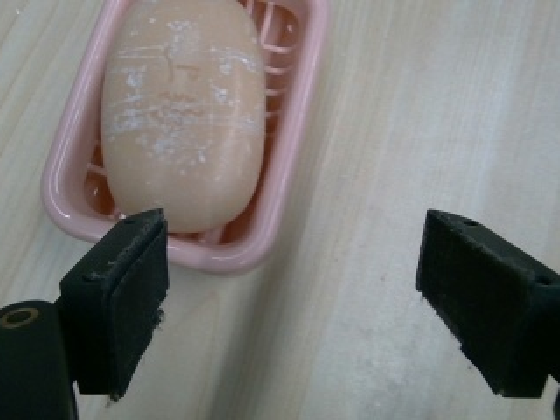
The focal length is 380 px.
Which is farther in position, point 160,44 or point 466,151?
point 466,151

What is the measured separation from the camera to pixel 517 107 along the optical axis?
182mm

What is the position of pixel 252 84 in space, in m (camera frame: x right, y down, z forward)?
(-0.009, -0.043, 0.130)

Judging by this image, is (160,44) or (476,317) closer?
(476,317)

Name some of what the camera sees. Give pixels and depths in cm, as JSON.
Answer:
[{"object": "oval peach-coloured soap bar", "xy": [182, 105], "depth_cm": 12.3}]

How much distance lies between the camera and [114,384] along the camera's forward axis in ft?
0.224

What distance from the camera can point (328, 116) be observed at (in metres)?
0.174

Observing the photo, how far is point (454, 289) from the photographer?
0.089 metres

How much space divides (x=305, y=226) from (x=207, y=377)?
7.4cm

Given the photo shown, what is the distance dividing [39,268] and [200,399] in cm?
8.6

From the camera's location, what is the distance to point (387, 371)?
0.158 metres

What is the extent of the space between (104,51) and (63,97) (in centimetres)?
4.2

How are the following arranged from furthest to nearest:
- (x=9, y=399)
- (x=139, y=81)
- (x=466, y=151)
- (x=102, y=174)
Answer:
(x=466, y=151) > (x=102, y=174) > (x=139, y=81) > (x=9, y=399)

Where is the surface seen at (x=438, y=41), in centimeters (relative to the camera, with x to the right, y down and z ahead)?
(7.5, -8.1, 18.5)

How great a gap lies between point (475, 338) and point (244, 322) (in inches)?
3.75

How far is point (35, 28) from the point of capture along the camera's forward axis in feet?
0.563

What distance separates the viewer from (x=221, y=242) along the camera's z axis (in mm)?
137

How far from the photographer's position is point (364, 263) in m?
0.164
